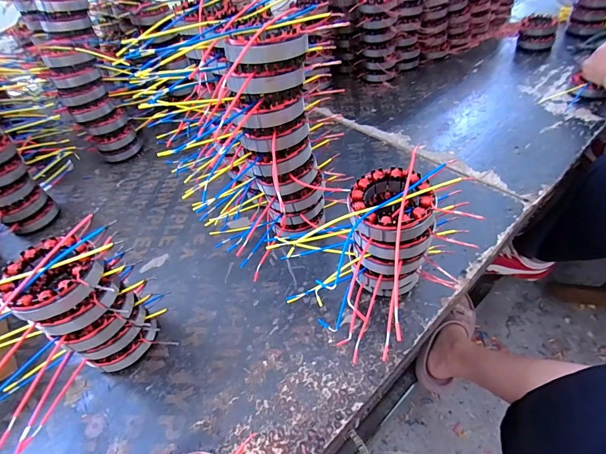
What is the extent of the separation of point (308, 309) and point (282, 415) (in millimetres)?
129

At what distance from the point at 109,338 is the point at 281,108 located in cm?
31.4

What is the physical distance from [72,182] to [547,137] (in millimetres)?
946

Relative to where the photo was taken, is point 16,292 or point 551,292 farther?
point 551,292

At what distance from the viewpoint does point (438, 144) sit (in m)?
0.661

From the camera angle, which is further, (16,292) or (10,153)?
(10,153)

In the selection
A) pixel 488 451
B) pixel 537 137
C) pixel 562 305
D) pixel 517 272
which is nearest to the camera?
pixel 537 137

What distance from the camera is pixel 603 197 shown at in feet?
1.927

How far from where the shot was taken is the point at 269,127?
0.382 meters

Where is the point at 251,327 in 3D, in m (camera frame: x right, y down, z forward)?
(-0.066, 0.130, 0.437)

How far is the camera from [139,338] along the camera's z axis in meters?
0.410

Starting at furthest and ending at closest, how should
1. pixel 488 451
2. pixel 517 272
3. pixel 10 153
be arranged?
pixel 517 272 → pixel 488 451 → pixel 10 153

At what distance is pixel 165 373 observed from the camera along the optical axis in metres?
0.409

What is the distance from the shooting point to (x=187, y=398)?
0.387 meters

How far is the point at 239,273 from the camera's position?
502 millimetres

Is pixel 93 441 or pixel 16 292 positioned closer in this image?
pixel 16 292

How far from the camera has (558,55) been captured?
0.885 m

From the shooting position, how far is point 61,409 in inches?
15.29

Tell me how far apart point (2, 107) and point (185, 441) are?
2.384 feet

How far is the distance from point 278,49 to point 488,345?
36.87 inches

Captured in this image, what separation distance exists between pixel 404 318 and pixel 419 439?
22.05 inches

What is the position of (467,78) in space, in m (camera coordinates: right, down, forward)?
(0.409, -0.369, 0.847)

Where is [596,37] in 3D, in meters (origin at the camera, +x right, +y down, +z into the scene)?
(0.747, -0.483, 0.869)
